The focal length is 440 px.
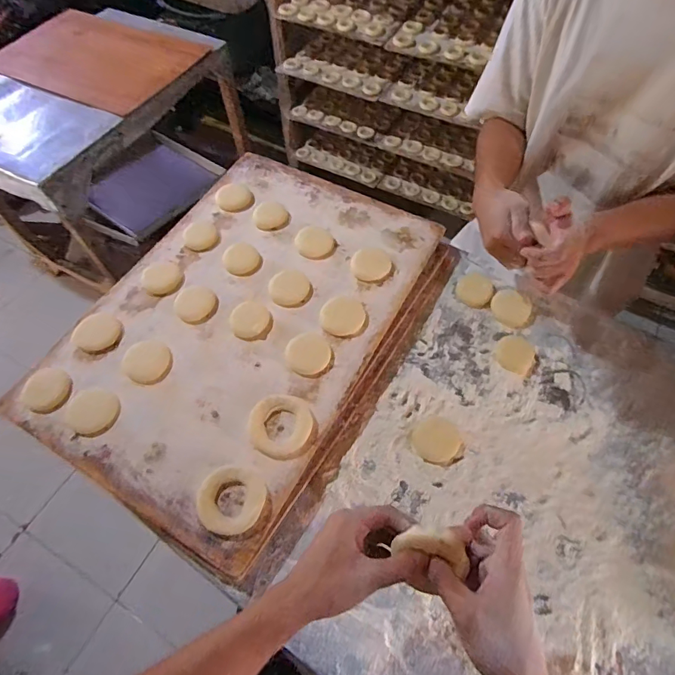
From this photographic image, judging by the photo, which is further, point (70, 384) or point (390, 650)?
point (70, 384)

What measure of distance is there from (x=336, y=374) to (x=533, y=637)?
1.213ft

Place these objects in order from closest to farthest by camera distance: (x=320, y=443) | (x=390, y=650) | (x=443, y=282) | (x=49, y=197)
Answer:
(x=390, y=650), (x=320, y=443), (x=443, y=282), (x=49, y=197)

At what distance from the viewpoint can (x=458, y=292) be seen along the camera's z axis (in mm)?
732

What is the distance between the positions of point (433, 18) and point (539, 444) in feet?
4.72

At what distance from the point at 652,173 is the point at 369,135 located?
1.29 metres

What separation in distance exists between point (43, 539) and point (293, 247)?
4.617ft

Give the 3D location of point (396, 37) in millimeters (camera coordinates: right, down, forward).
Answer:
(189, -957, 1392)

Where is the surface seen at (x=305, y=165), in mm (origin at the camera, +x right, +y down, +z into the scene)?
(-148, -793, 2024)

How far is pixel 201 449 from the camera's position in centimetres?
58.3

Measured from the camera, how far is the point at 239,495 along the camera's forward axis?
1.801ft

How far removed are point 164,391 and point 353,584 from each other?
382 mm

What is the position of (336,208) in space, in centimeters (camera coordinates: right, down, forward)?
(-0.1, -22.9, 78.0)

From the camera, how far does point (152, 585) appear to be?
4.630ft

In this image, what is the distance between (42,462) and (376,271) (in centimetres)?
150.1

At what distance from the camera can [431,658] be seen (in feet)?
1.60

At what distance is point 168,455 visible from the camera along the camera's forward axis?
0.58 meters

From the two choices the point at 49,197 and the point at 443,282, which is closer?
the point at 443,282

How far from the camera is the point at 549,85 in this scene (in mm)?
664

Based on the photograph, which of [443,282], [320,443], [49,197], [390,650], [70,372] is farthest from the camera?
[49,197]

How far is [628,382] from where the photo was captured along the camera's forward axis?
0.65m

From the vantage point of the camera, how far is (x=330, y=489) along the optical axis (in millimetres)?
585

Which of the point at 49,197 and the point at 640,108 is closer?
the point at 640,108
